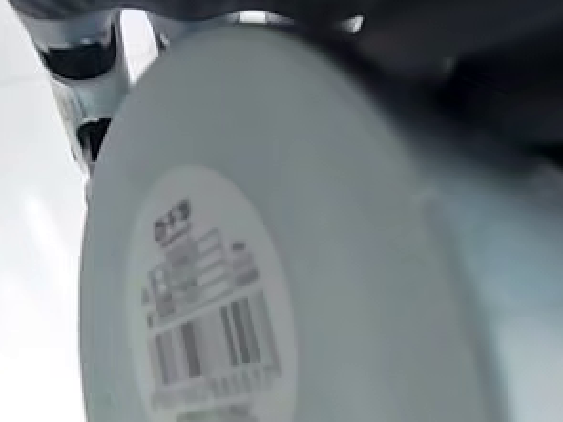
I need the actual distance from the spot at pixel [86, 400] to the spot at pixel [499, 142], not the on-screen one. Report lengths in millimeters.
88 mm
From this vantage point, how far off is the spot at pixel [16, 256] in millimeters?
707 mm
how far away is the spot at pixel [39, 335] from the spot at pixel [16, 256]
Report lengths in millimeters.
104 mm
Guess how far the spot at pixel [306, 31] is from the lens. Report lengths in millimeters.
69 mm
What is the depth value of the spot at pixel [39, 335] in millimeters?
729 mm
